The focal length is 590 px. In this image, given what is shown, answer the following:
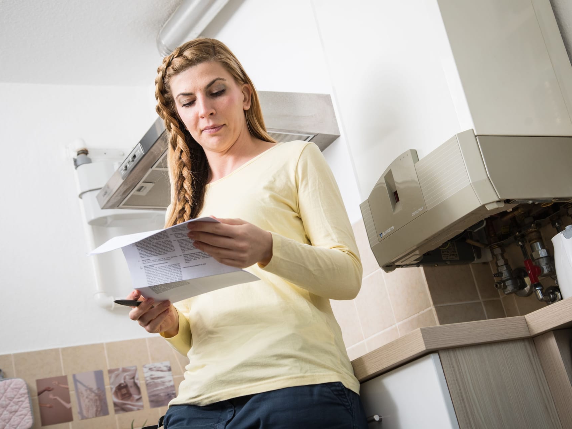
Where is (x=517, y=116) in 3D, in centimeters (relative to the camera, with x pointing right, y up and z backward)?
(50, 21, -126)

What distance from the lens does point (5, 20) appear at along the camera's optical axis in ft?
8.77

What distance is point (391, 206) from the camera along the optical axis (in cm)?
146

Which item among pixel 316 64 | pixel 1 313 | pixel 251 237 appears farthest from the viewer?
pixel 1 313

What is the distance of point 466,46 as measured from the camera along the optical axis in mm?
1288

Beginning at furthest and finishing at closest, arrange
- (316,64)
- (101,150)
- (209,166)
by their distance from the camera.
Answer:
(101,150), (316,64), (209,166)

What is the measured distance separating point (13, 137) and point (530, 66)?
2.48 m

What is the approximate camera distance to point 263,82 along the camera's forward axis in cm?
245

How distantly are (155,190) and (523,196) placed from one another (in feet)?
5.14

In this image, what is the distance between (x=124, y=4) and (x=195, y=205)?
1768 millimetres

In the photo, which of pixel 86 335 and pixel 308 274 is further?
pixel 86 335

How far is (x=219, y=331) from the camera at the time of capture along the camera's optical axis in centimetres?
108

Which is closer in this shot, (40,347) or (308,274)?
(308,274)

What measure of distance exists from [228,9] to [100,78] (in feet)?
3.00

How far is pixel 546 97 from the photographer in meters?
1.32

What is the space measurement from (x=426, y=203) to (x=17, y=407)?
76.7 inches

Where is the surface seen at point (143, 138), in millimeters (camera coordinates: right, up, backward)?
(-504, 270, -2088)

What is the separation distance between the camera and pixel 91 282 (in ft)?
9.25

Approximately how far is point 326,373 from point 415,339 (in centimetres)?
16

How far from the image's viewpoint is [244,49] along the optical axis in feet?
8.56

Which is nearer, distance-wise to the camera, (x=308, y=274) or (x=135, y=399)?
(x=308, y=274)

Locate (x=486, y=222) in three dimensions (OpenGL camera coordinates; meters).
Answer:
(0.52, -0.02, -1.53)

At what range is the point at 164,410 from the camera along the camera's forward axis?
2.71 metres
